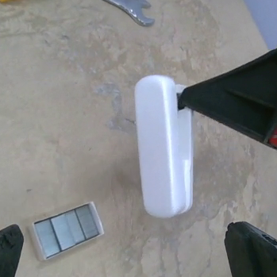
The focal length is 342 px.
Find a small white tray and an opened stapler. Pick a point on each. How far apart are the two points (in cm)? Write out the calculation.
Small white tray: at (40, 250), depth ≈ 25.8 cm
Opened stapler: at (164, 147), depth ≈ 23.7 cm
Gap in the image plane ≈ 12.1 cm
Depth gap = 25.8 − 23.7 = 2.1 cm
Total distance = √(gap in the image plane² + depth gap²) = √(12.1² + 2.1²) = 12.3 cm
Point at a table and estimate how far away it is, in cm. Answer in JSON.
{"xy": [4, 107], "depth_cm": 28.1}
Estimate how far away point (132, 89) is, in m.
0.369
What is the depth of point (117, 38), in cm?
37.4
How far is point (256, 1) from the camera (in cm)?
56.8
